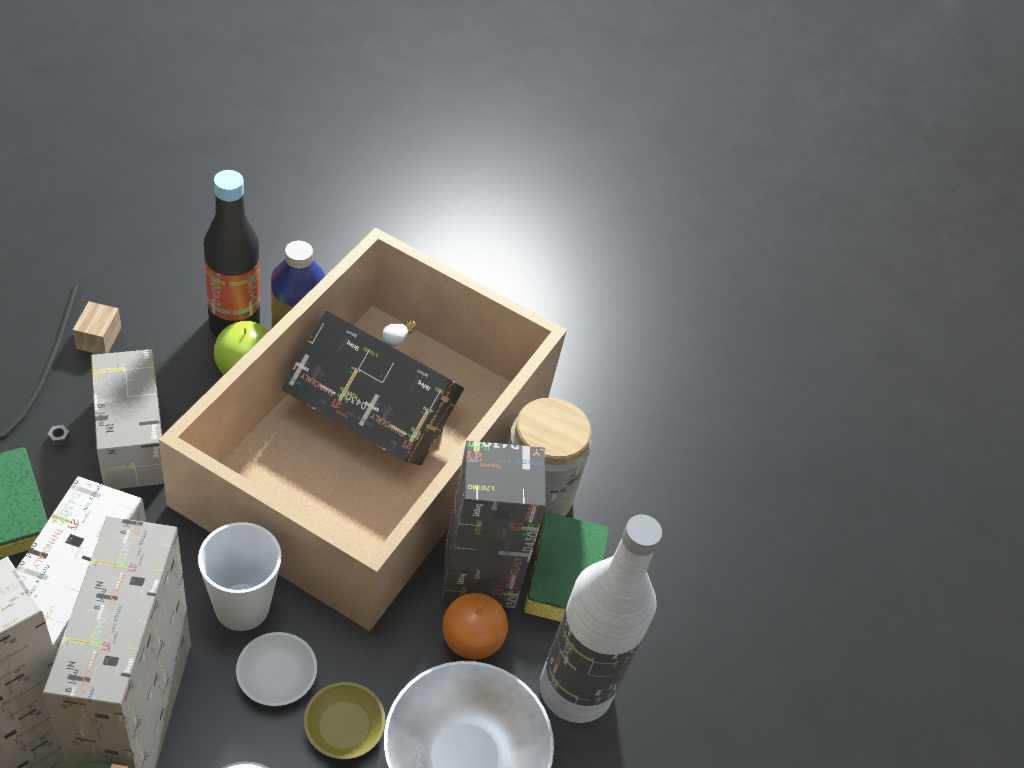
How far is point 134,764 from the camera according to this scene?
104.2 cm

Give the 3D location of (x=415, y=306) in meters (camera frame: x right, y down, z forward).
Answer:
(-0.116, -0.093, 1.488)

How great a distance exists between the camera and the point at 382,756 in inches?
46.49

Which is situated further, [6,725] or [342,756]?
[342,756]

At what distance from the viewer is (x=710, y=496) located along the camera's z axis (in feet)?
4.689

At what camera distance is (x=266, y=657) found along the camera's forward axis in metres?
1.222

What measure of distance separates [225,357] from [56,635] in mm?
375

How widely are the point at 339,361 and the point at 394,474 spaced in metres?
0.141

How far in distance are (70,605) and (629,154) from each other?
101.5cm

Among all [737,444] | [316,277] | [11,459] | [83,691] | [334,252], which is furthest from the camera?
[334,252]

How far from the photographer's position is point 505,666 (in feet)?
4.127

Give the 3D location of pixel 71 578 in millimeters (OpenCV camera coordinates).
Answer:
(-418, 185, 1175)

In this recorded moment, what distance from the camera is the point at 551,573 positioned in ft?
4.246

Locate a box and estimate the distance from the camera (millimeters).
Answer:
(494, 521), 1170 millimeters

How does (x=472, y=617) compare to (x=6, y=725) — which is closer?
(x=6, y=725)

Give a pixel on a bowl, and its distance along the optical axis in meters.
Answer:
(344,720), 1.193 meters

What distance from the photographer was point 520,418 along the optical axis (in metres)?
1.292

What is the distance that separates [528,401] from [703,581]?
0.278 metres

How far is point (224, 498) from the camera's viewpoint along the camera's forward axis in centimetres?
123.5
